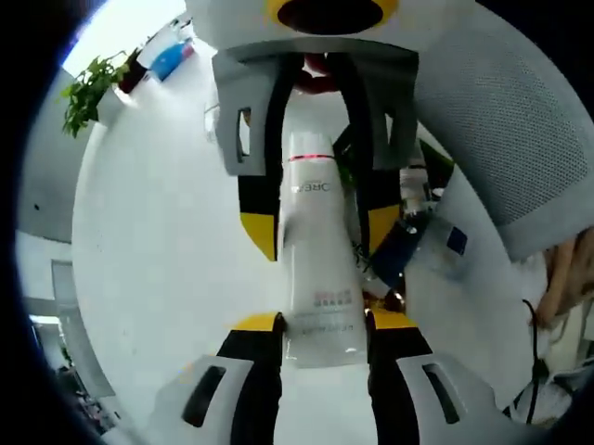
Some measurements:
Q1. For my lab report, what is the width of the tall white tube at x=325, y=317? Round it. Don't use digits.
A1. Five centimetres.

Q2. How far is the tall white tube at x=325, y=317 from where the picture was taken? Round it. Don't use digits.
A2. Eleven centimetres.

